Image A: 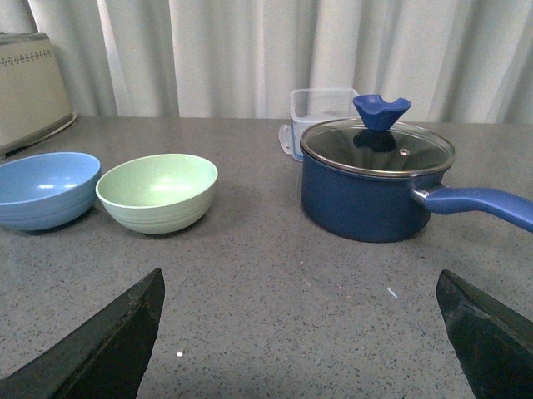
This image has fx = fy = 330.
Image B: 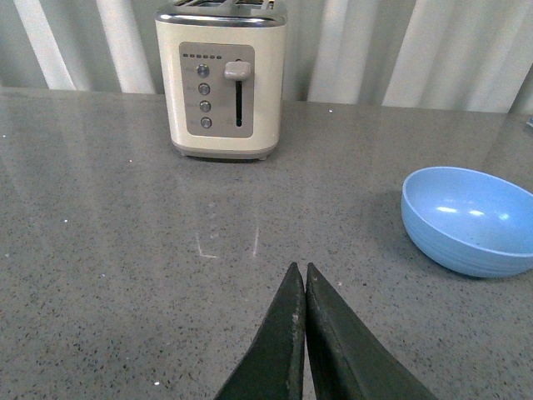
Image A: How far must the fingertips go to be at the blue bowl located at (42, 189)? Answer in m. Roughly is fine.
0.44 m
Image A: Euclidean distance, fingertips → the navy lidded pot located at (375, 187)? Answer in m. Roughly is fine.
0.24 m
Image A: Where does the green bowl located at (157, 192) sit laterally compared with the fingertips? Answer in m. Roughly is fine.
Left by 0.15 m
